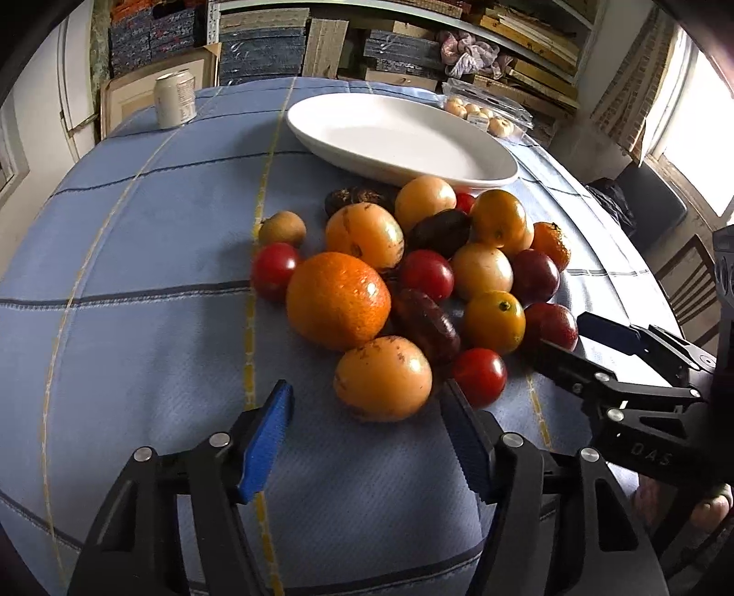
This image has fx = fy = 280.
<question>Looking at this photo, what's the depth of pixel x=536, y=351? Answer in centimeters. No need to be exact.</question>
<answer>14</answer>
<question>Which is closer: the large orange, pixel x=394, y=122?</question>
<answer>large orange</answer>
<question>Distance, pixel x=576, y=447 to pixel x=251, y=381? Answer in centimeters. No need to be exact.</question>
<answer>20</answer>
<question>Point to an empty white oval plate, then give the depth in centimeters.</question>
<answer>x=399, y=133, 30 cm</answer>
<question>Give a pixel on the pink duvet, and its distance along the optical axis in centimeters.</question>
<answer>not in this picture</answer>
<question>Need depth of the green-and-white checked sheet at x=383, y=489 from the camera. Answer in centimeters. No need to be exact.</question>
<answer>can't see any green-and-white checked sheet</answer>
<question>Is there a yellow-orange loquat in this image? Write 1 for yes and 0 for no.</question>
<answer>1</answer>
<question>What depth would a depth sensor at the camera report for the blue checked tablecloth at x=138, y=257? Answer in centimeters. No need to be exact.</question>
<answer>15</answer>
